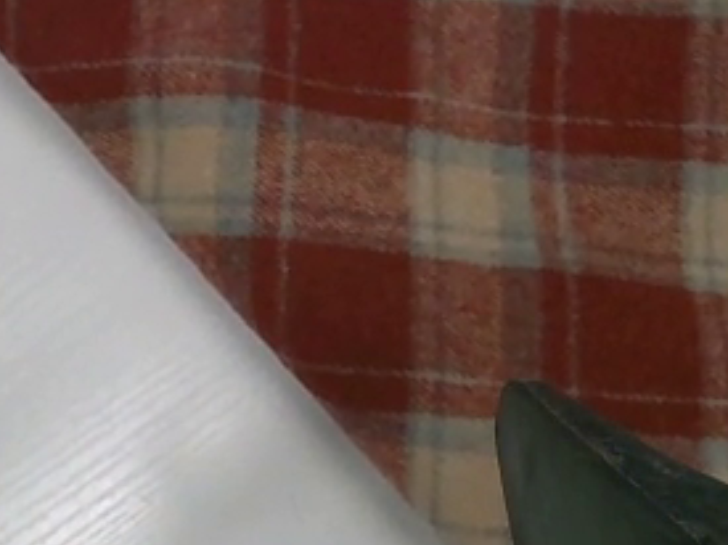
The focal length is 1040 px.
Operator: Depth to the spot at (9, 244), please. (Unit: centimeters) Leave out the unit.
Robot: 33.3
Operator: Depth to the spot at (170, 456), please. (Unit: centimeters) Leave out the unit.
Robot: 32.8
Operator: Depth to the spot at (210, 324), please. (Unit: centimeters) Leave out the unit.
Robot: 33.5
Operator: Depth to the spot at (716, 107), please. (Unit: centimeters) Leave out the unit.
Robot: 35.4
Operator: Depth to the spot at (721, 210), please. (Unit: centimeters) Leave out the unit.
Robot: 35.0
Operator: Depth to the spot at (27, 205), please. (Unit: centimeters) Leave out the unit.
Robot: 33.6
